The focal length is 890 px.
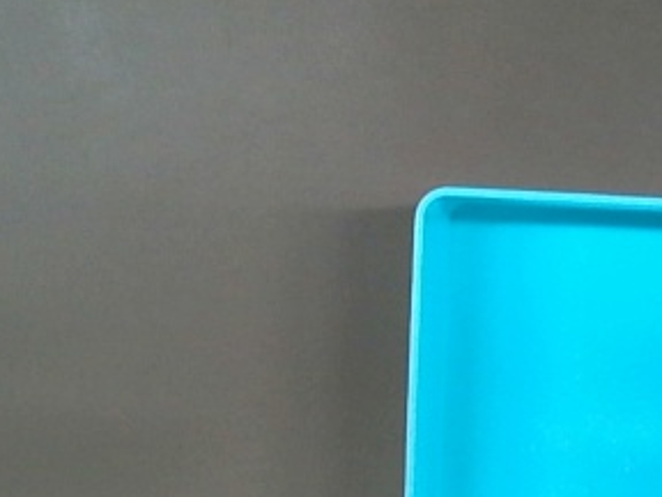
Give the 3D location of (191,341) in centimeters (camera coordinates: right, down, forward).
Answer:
(-7.9, 5.5, 54.2)

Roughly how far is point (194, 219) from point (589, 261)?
8.99 inches

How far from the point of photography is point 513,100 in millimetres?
494

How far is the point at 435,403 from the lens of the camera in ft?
1.580

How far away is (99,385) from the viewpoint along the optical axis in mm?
556

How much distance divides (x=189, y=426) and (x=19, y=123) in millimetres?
200

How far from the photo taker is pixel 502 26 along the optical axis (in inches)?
19.34

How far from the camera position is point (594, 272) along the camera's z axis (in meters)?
0.493

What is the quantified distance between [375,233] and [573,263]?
0.115m

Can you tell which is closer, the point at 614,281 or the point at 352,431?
the point at 614,281

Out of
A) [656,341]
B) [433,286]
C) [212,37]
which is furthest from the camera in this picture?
[212,37]

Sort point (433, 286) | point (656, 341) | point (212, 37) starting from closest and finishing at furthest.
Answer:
1. point (433, 286)
2. point (656, 341)
3. point (212, 37)

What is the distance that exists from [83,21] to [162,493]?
0.277 meters

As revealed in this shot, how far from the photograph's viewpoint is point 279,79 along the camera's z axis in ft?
1.699

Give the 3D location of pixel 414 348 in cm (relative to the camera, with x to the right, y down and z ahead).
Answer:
(4.0, 4.7, 41.8)

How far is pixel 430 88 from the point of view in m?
0.502

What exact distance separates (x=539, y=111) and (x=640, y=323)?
0.440ft

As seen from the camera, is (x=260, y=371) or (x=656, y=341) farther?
(x=260, y=371)

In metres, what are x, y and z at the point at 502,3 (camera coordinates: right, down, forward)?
(0.095, -0.136, 0.490)

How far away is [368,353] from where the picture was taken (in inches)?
20.59

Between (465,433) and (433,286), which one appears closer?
(433,286)

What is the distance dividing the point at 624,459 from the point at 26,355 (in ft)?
1.177

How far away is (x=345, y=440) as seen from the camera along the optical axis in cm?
53.1
